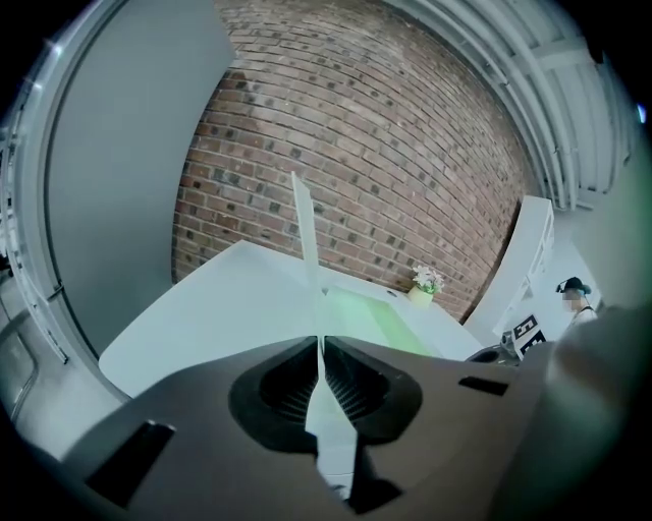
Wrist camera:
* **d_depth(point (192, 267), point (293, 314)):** 29.8 centimetres.
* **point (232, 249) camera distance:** 49.7 centimetres.
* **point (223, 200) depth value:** 56.2 centimetres.
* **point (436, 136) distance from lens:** 55.3 centimetres.
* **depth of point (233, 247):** 51.8 centimetres.
